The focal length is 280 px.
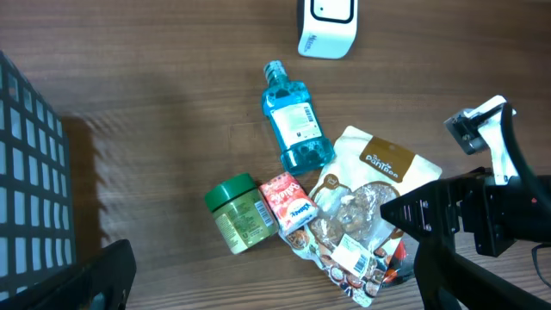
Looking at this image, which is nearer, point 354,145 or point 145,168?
point 145,168

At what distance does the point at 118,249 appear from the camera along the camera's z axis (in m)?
0.087

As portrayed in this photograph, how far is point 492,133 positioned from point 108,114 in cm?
45.3

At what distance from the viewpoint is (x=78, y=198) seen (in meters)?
0.356

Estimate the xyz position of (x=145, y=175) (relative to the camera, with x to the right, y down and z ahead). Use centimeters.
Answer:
(-18.0, 2.7, 37.9)

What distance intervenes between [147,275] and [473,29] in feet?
2.458

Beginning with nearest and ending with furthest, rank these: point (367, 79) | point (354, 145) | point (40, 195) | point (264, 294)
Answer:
1. point (40, 195)
2. point (264, 294)
3. point (354, 145)
4. point (367, 79)

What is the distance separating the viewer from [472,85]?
540 mm

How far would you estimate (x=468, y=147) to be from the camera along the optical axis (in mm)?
258

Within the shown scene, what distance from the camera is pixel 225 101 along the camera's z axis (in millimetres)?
431

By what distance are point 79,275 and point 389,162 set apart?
16.08 inches

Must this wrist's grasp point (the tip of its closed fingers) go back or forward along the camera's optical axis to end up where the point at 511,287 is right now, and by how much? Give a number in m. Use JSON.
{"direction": "back", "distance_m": 0.032}

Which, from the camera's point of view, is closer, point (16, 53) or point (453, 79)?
point (16, 53)

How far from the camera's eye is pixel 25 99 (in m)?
0.253

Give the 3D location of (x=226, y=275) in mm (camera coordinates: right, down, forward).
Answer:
(-66, 158, 365)

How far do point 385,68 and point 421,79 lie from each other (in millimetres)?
75

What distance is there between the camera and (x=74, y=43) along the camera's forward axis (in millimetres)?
410

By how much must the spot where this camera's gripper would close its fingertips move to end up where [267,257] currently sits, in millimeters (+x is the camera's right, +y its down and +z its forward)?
(-12, 105, 286)

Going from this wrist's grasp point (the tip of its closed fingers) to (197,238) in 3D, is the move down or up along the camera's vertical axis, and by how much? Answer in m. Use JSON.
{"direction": "down", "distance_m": 0.076}

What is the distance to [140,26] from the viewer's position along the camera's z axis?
0.439 metres

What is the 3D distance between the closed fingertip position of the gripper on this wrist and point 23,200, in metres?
0.237

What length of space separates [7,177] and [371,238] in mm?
384

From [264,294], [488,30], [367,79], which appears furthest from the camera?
[488,30]

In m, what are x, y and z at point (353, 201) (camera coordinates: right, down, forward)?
(0.107, 0.064, 0.392)

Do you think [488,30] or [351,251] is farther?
[488,30]

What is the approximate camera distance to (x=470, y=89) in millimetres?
536

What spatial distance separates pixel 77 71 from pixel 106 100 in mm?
63
